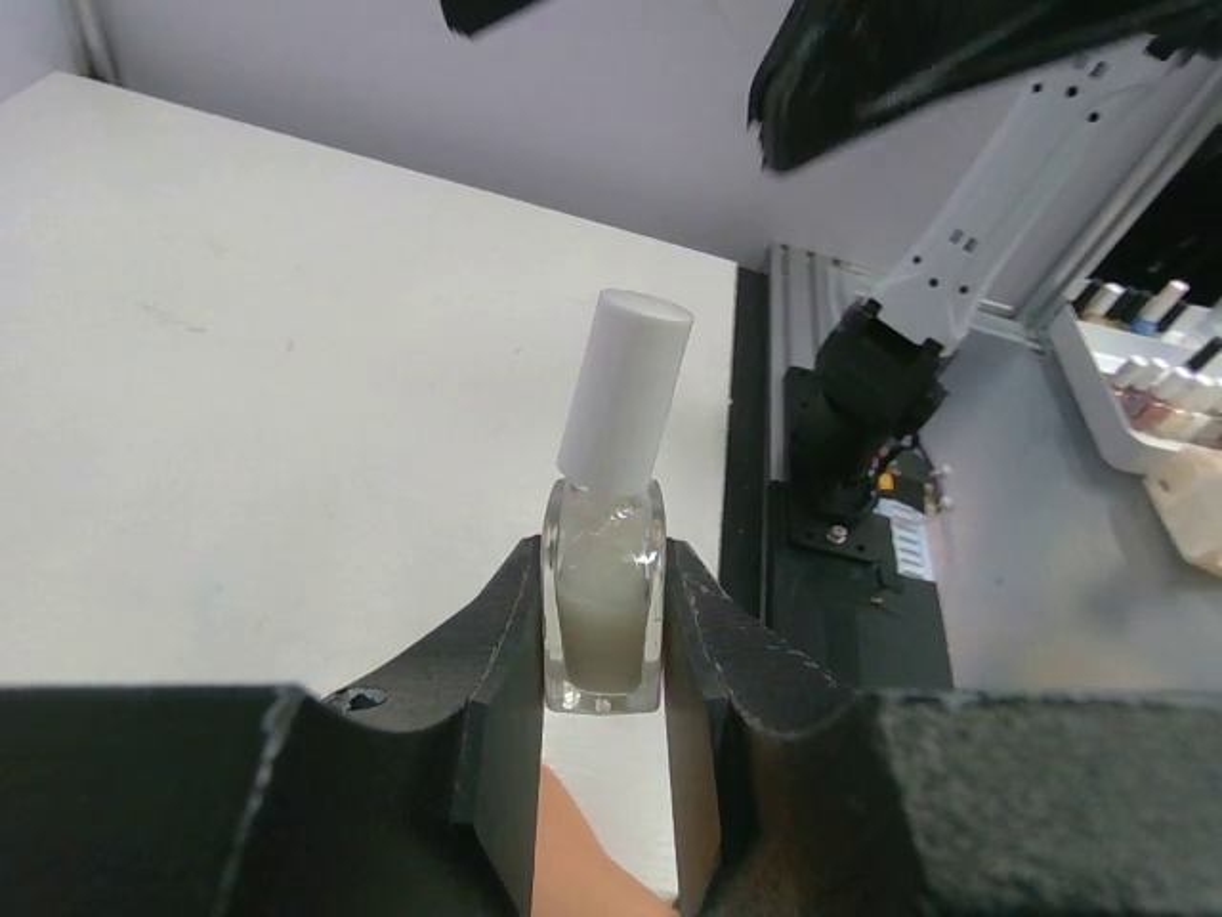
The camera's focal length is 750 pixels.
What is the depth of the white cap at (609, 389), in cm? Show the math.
Actual size ~ 1.5 cm
Endpoints: (577, 381), (668, 405)
Size in pixels = sqrt((668 - 577)**2 + (405 - 381)**2) = 94 px
Distance from the camera = focal length * actual size / size in pixels = 750 * 1.5 / 94 = 12.0 cm
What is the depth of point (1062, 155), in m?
0.41
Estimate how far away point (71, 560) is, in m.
0.42
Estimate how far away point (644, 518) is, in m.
0.13
